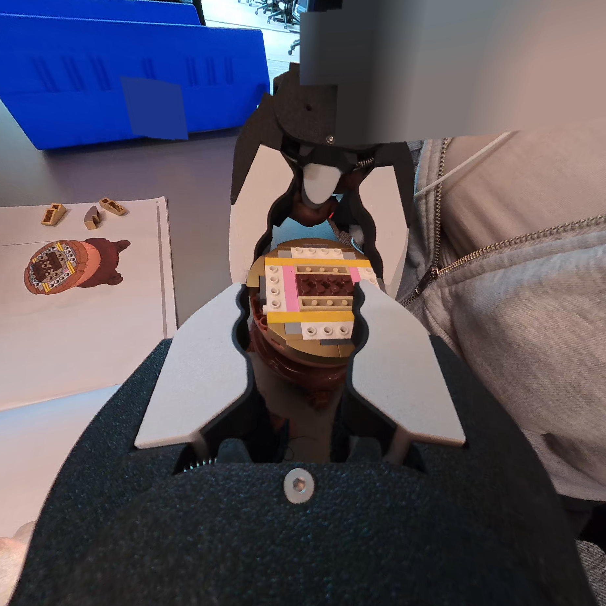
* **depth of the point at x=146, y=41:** 26.3 centimetres
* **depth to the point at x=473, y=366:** 18.2 centimetres
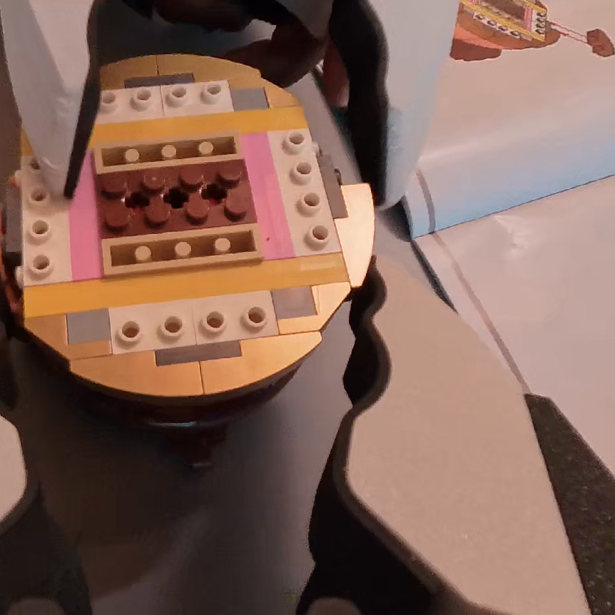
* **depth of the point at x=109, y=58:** 20.7 centimetres
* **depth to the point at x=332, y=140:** 21.3 centimetres
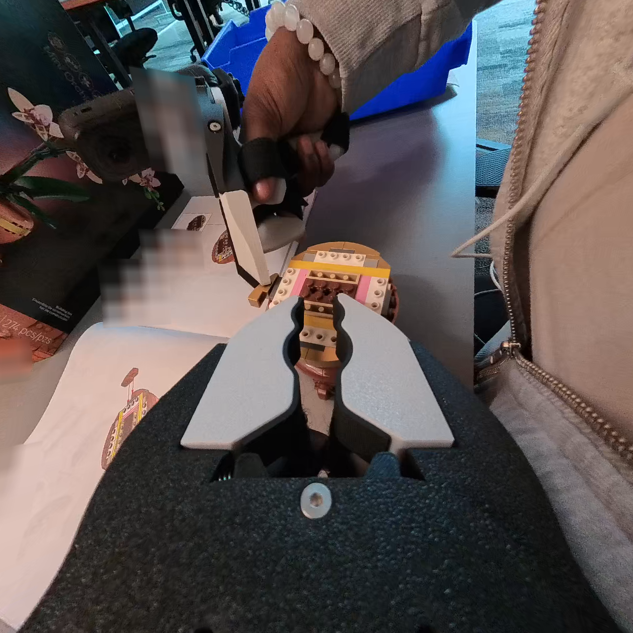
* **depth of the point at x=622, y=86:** 8.5 centimetres
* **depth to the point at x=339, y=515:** 4.8 centimetres
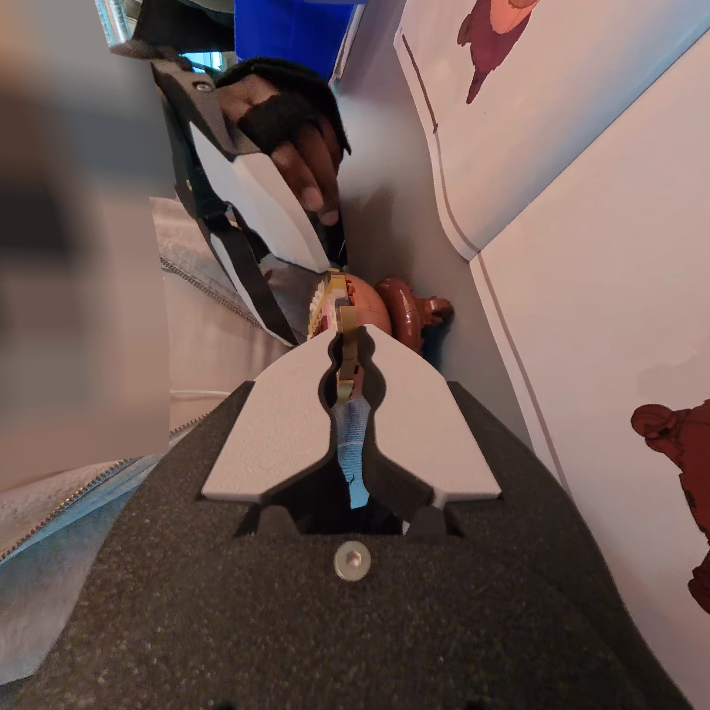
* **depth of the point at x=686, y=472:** 7.9 centimetres
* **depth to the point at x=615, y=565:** 9.4 centimetres
